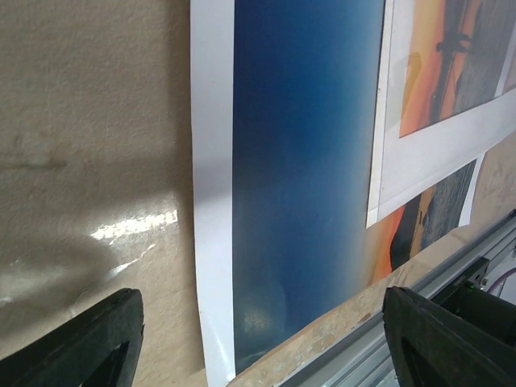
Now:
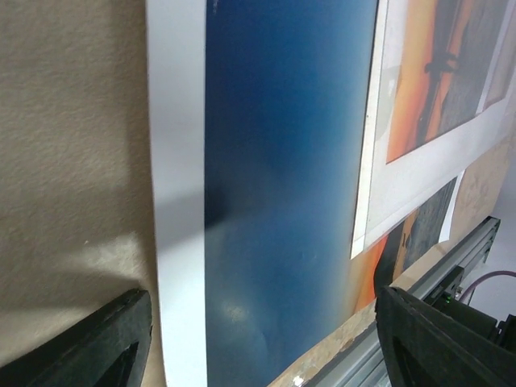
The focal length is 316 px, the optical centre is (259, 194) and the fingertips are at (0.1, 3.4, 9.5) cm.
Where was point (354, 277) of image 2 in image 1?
[369, 248]
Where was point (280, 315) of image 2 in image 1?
[299, 273]
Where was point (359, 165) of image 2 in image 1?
[372, 136]
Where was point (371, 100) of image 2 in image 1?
[382, 74]
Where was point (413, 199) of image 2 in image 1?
[429, 176]
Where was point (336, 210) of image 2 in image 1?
[350, 178]
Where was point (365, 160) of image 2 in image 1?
[378, 132]
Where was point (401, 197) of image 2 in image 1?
[416, 173]
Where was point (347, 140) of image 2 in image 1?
[359, 111]
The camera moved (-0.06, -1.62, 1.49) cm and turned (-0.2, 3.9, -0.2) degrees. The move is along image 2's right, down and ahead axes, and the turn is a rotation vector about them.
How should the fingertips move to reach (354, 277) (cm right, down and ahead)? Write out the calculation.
In image 1: (369, 248)
Lens distortion: small
Corrected for the turn = (369, 248) rotated by (0.2, -3.9, 0.2) degrees = (345, 246)
Shift in y = 246 - 277 = -31 px
Pixels from centre = 246 - 194 = 52 px
Depth = (focal length * move down - pixels from centre * move ahead) / shift = (316 * (-1.62) - 52 * 1.49) / (-31) = (-511.92 - 77.48) / (-31) = -589.4 / (-31) = 19.0 cm
Right of the camera = (x - centre x) * depth / focal length = (354 - 259) * 19.0 / 316 = 5.7 cm
Down from the camera = (y - centre y) * depth / focal length = (277 - 194) * 19.0 / 316 = 5.0 cm
From the fingertips = (right, down, depth) - fingertips = (5.7, 5.0, 19.0) - (0.1, 3.4, 9.5) = (5.6, 1.6, 9.5) cm
If I closed now, would that point be between the fingertips? no
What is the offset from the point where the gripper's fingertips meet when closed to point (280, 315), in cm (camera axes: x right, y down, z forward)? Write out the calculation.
In image 1: (299, 273)
Lens distortion: small
Corrected for the turn = (299, 273) rotated by (0.2, -3.9, 0.2) degrees = (277, 271)
Shift in y = 271 - 315 = -44 px
Pixels from centre = 271 - 194 = 77 px
Depth = (focal length * move down - pixels from centre * move ahead) / shift = (316 * (-1.62) - 77 * 1.49) / (-44) = (-511.92 - 114.73) / (-44) = -626.65 / (-44) = 14.2 cm
Right of the camera = (x - centre x) * depth / focal length = (280 - 259) * 14.2 / 316 = 0.9 cm
Down from the camera = (y - centre y) * depth / focal length = (315 - 194) * 14.2 / 316 = 5.4 cm
From the fingertips = (right, down, depth) - fingertips = (0.9, 5.4, 14.2) - (0.1, 3.4, 9.5) = (0.8, 2.0, 4.7) cm
If I closed now, would that point be between the fingertips? no
